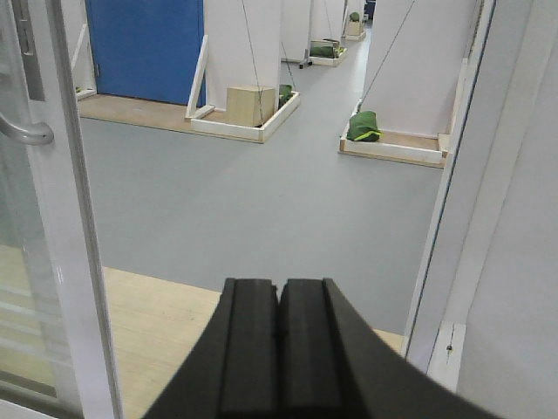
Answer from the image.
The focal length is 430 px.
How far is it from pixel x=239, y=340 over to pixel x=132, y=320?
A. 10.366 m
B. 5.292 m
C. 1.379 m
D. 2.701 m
C
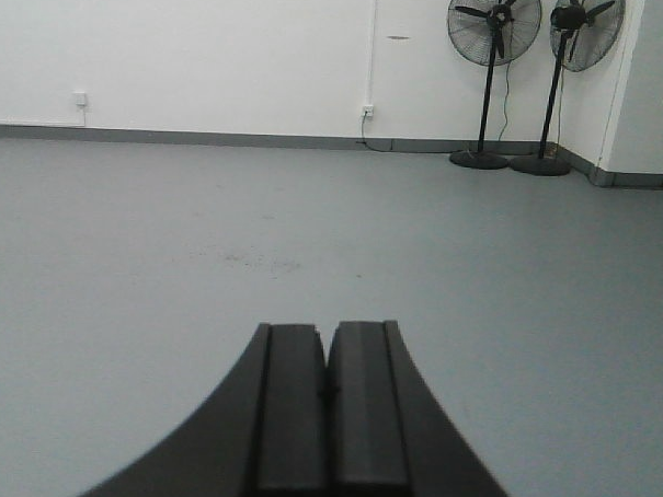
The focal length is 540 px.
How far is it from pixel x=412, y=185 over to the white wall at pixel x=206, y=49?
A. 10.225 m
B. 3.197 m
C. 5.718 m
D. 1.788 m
D
